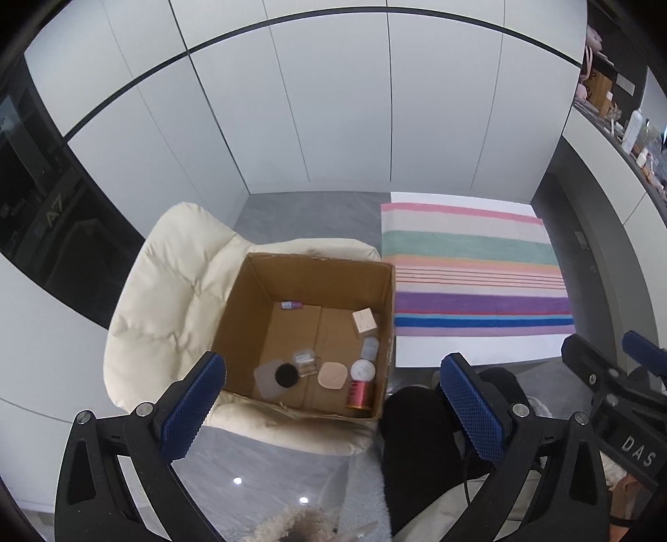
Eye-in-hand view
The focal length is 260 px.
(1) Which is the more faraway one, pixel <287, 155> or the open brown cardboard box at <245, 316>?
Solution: pixel <287, 155>
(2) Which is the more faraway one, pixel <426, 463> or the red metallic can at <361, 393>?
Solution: the red metallic can at <361, 393>
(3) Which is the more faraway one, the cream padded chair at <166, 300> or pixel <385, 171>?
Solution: pixel <385, 171>
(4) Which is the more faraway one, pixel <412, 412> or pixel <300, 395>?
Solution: pixel <300, 395>
